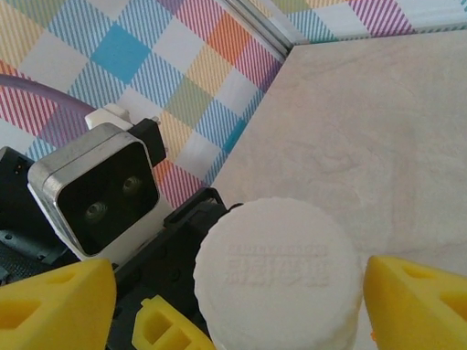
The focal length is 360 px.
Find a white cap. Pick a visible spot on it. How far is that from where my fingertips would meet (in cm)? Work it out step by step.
Where the fingertips would meet: at (237, 276), depth: about 9.3 cm
White cap: at (277, 274), depth: about 8.5 cm
Ahead = object depth - fingertip depth = 8.5 - 9.3 = -0.8 cm
Right of the fingertips: about 0.9 cm
Down from the fingertips: about -0.3 cm
Distance = sqrt(ahead^2 + right^2 + down^2) = sqrt((-0.8)^2 + 0.9^2 + (-0.3)^2) = 1.2 cm
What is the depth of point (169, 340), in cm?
13.4
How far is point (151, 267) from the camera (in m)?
0.170
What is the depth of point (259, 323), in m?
0.078
